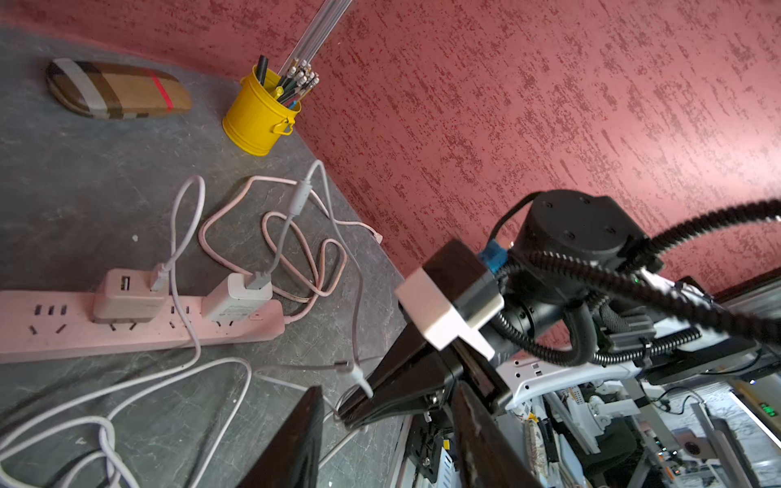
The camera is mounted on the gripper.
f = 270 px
Which of the two, the pink power strip or the white charger seen at (232, 302), is closer to the fingers of the gripper? Answer: the white charger
